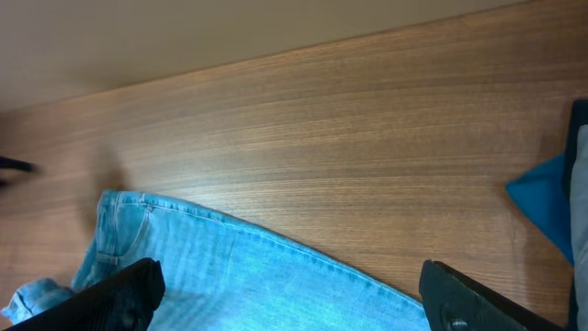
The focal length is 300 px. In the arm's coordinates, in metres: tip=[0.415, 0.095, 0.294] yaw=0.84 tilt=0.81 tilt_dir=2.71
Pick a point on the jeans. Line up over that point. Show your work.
Jeans: pixel (250, 281)
Spot straight below the gripper: (365, 271)
Error right in the picture ≈ -0.155 m
Error up in the picture ≈ -0.016 m
Picture right, in the arm's axes = (cos(yaw), sin(yaw)) = (cos(0.84), sin(0.84)) = (0.667, 0.745)
Picture up, in the arm's axes = (-sin(yaw), cos(yaw)) = (-0.745, 0.667)
Move = error right × picture right + error up × picture up = -0.155 × (0.667, 0.745) + (-0.016) × (-0.745, 0.667) = (-0.091, -0.126) m
New position = tip + move = (0.415, 0.095) + (-0.091, -0.126) = (0.324, -0.031) m
Length of the move = √((-0.091)² + (-0.126)²) = 0.155 m
Lined up already (within 0.02 m)? 0.155 ≥ 0.02, so no
